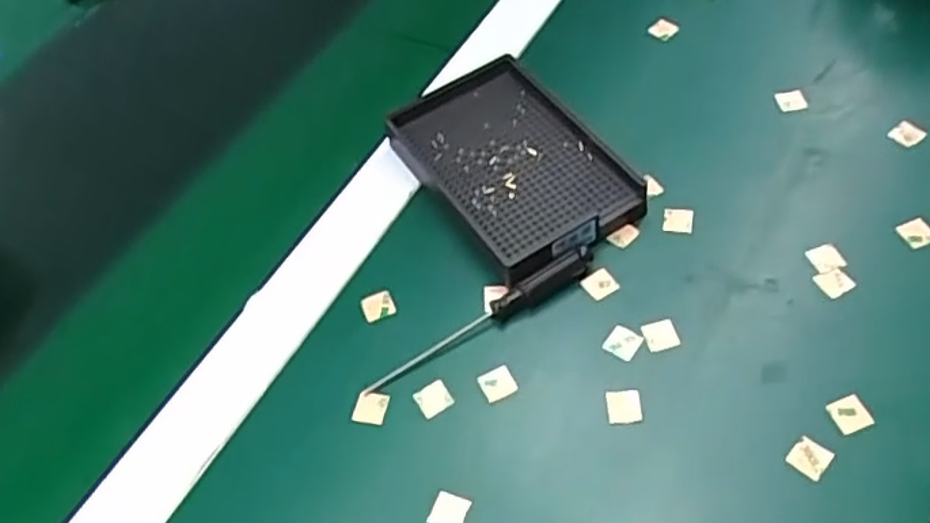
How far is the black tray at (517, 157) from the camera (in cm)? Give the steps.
Opposite edges: (449, 82), (593, 246)
Real size ≈ 12.3 cm
Size in the image = sqrt((593 - 449)^2 + (246 - 82)^2) = 218 px
Focal length ≈ 800 px
Distance = focal length * real size / size in the image = 800 * 12.3 / 218 = 45.1 cm
